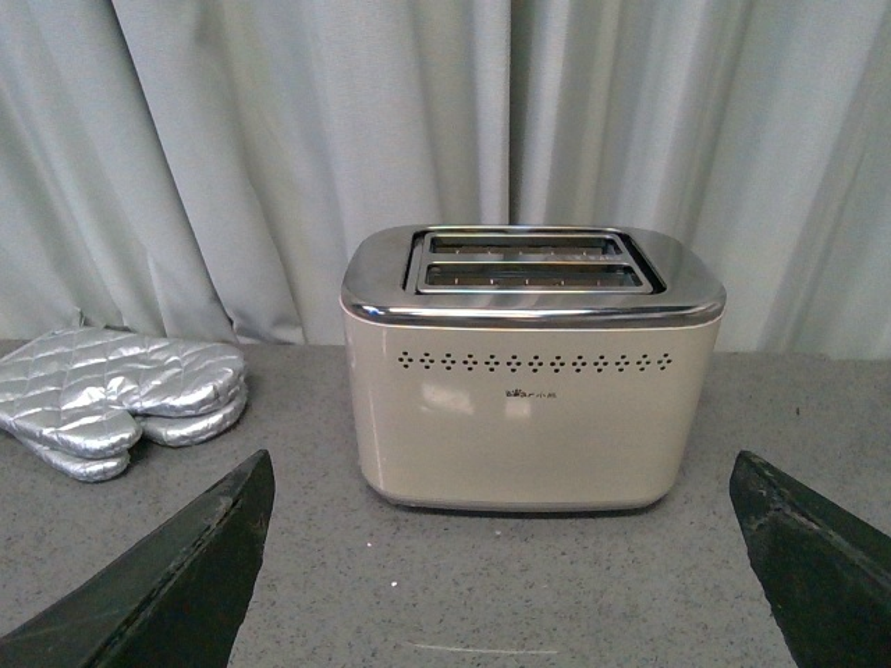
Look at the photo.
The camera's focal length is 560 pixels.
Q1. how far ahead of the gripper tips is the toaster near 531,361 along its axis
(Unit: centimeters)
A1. 21.0

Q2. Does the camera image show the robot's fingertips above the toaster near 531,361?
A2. nope

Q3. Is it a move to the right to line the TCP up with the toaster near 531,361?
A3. yep

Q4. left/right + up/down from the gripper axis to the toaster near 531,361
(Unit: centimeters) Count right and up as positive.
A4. [4.3, -11.0]

